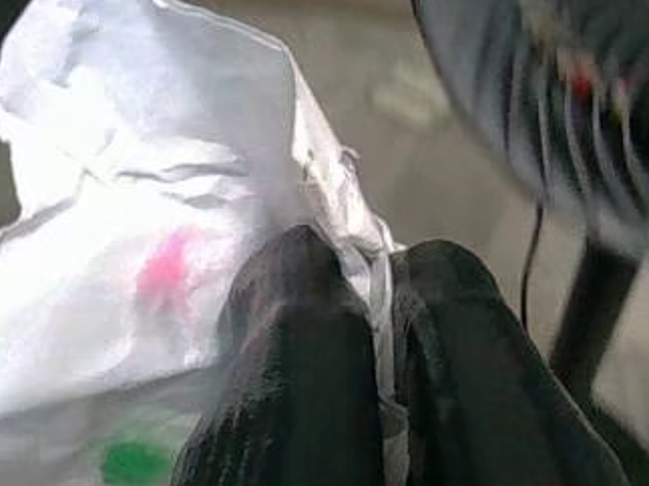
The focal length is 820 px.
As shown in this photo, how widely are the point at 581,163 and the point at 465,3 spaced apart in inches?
3.04

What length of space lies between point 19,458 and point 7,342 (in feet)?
0.048

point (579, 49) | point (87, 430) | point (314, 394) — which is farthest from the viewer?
point (579, 49)

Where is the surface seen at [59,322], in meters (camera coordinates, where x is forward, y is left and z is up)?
(0.104, 0.034, -0.010)

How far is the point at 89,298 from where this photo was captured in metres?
0.107

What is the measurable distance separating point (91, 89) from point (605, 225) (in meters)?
0.255

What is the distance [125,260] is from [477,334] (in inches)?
2.13

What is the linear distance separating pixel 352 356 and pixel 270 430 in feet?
0.037

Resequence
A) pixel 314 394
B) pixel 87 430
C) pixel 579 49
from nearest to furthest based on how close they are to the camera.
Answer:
1. pixel 314 394
2. pixel 87 430
3. pixel 579 49

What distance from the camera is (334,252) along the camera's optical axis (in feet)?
0.295

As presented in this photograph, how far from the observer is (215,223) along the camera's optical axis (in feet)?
0.356

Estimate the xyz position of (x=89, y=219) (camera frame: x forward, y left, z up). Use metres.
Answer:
(0.112, 0.033, 0.003)

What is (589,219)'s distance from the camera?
1.067 ft

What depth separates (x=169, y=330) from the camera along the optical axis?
0.105 metres

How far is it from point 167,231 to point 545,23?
0.717 ft

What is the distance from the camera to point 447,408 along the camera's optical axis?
68mm

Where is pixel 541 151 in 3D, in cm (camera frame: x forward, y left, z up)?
(31.7, -8.3, 3.5)

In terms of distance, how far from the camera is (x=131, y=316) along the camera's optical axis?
0.347 feet

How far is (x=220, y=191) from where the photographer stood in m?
0.109

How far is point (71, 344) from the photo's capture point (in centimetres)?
10.3

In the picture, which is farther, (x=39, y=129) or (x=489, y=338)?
(x=39, y=129)

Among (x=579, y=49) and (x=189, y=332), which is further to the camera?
(x=579, y=49)

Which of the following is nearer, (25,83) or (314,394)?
(314,394)
